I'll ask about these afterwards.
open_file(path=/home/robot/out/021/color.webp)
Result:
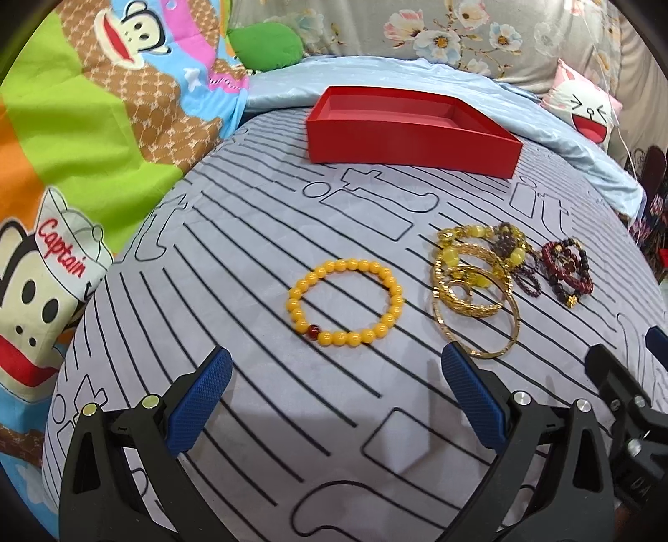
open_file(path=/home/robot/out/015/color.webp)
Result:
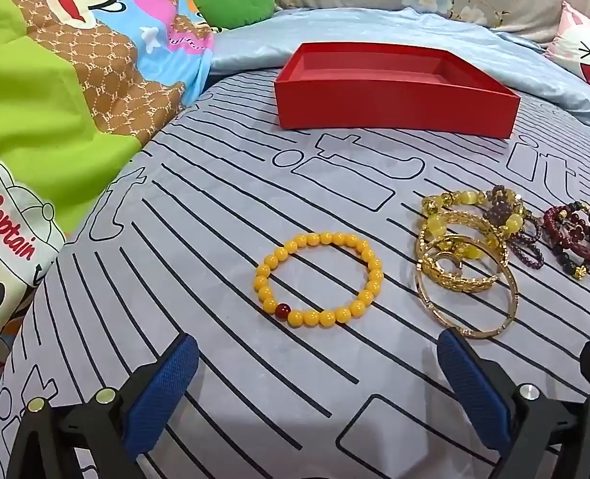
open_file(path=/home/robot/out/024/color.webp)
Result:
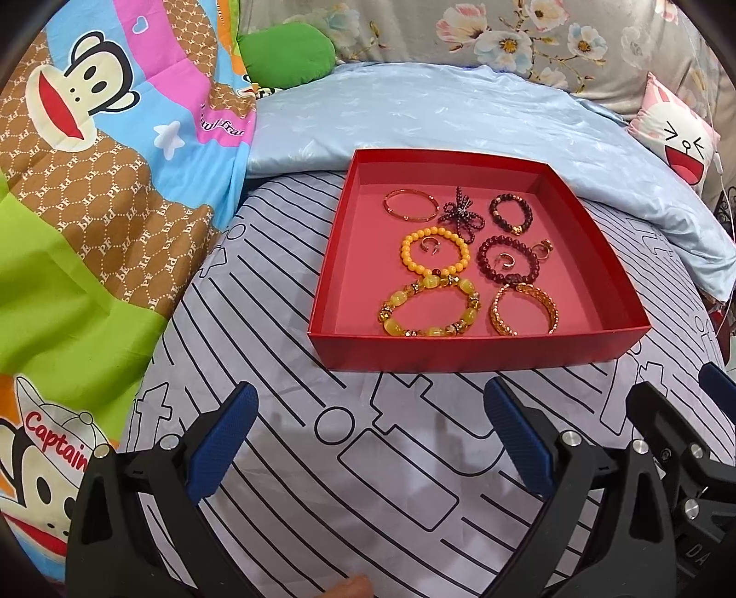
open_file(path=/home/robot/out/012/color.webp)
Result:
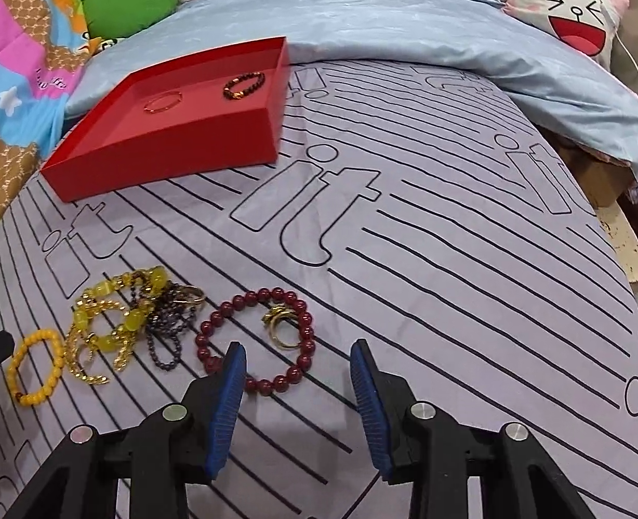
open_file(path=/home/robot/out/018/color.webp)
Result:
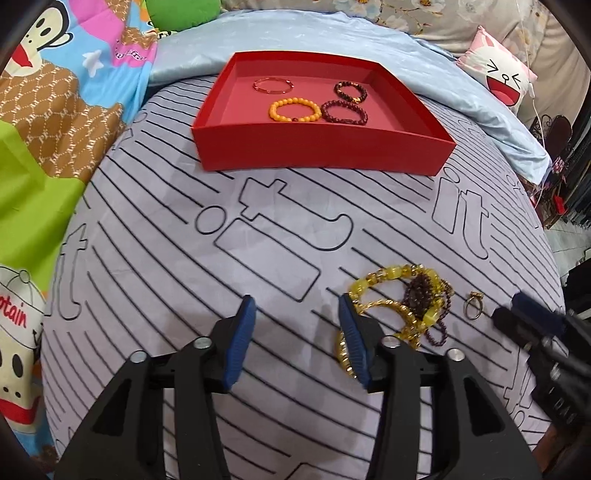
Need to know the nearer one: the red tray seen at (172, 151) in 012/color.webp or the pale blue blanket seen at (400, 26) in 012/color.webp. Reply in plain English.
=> Between the red tray seen at (172, 151) in 012/color.webp and the pale blue blanket seen at (400, 26) in 012/color.webp, the one that comes first in depth is the red tray.
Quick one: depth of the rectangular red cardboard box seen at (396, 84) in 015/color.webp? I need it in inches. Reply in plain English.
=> The rectangular red cardboard box seen at (396, 84) in 015/color.webp appears at a camera distance of 8.6 in.
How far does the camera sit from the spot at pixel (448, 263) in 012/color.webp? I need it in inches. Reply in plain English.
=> The spot at pixel (448, 263) in 012/color.webp is at a depth of 7.1 in.
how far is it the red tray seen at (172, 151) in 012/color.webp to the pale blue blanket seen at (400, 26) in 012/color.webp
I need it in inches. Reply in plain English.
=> The 3D distance between the red tray seen at (172, 151) in 012/color.webp and the pale blue blanket seen at (400, 26) in 012/color.webp comes to 17.2 in.
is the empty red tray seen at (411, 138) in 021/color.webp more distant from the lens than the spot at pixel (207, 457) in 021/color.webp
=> Yes
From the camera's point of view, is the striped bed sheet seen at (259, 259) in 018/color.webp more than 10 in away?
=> No
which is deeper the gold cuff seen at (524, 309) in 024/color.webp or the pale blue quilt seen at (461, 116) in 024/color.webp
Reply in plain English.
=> Checking the gold cuff seen at (524, 309) in 024/color.webp against the pale blue quilt seen at (461, 116) in 024/color.webp, the farther from the camera turns out to be the pale blue quilt.
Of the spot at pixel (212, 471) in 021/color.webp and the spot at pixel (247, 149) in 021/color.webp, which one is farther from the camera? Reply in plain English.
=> Seen from the camera, of the spot at pixel (247, 149) in 021/color.webp and the spot at pixel (212, 471) in 021/color.webp the further one is the spot at pixel (247, 149) in 021/color.webp.
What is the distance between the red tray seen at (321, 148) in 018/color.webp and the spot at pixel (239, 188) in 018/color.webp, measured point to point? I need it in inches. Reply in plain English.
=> The segment joining the red tray seen at (321, 148) in 018/color.webp and the spot at pixel (239, 188) in 018/color.webp has a length of 3.0 in.
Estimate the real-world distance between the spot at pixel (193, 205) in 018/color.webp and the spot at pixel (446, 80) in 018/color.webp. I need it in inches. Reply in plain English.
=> The actual distance between the spot at pixel (193, 205) in 018/color.webp and the spot at pixel (446, 80) in 018/color.webp is close to 24.9 in.
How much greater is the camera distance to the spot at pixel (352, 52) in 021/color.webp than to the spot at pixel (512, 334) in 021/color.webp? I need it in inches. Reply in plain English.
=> Along the optical axis, the spot at pixel (352, 52) in 021/color.webp is offset behind the spot at pixel (512, 334) in 021/color.webp by 28.6 in.
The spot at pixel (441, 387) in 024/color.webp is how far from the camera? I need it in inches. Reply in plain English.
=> The camera sees the spot at pixel (441, 387) in 024/color.webp at a depth of 6.9 in.
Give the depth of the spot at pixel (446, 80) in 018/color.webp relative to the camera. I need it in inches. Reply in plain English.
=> The spot at pixel (446, 80) in 018/color.webp lies at roughly 14.7 in from the camera.
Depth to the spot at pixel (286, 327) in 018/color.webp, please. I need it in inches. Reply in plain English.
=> The distance between the camera and the spot at pixel (286, 327) in 018/color.webp comes out to 5.3 in.
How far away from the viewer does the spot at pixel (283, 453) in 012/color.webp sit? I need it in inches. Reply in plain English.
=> The spot at pixel (283, 453) in 012/color.webp has a depth from the camera of 5.1 in.
